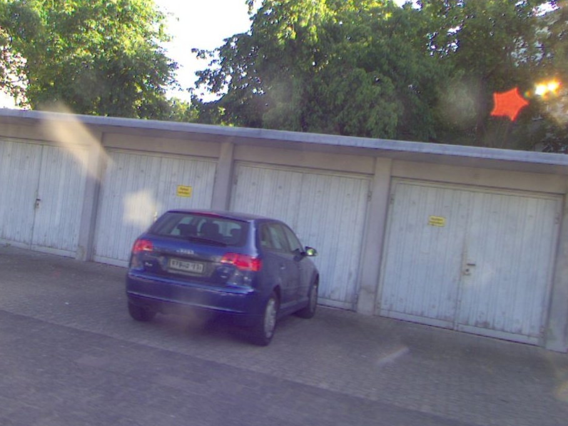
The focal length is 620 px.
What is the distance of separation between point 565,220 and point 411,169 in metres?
2.35

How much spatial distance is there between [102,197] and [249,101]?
10.6 meters

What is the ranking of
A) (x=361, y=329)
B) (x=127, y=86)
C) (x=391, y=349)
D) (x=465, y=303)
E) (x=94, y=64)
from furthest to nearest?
(x=127, y=86)
(x=94, y=64)
(x=465, y=303)
(x=361, y=329)
(x=391, y=349)

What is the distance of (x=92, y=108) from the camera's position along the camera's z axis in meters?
22.0

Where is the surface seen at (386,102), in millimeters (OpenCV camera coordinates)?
(3251, -3444, 20662)

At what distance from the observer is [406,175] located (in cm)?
1048

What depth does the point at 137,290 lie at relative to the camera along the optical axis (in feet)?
21.6

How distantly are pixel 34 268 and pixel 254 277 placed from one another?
5.84 m

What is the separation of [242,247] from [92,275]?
5.15 meters

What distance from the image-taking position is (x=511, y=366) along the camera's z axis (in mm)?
8327

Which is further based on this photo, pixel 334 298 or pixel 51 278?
pixel 334 298

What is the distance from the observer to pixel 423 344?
889 centimetres

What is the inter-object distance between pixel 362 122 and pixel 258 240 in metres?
13.5

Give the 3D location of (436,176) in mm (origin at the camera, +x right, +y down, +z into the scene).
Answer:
(2419, -565, 10326)

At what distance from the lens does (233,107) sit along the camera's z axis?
21754 millimetres

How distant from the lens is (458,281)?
33.8 ft

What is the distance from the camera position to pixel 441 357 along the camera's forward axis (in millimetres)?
8165

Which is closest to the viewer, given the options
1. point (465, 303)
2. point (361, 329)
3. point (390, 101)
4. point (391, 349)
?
point (391, 349)

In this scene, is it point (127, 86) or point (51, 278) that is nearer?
point (51, 278)

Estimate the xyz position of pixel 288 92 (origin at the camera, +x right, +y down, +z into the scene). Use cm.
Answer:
(11, -427, 2291)

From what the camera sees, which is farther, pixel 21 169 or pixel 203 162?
pixel 21 169

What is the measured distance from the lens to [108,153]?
1217cm

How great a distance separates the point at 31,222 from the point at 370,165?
7.13 metres
